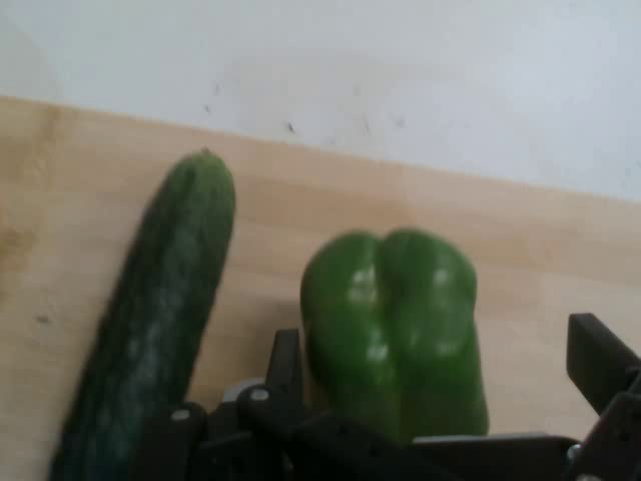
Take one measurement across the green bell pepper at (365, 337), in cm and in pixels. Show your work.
True span ~ 5.4 cm
Opposite edges: (306, 343), (474, 328)
Span in pixels = sqrt((474 - 306)**2 + (343 - 328)**2) = 169 px
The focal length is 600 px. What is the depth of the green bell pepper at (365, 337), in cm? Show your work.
Depth = focal length * true span / span in pixels = 600 * 5.4 / 169 = 19.2 cm
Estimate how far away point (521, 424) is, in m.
0.252
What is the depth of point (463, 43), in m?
0.342
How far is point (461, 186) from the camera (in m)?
0.298
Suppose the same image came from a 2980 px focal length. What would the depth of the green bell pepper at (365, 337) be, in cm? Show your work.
Depth = focal length * true span / span in pixels = 2980 * 5.4 / 169 = 95.2 cm
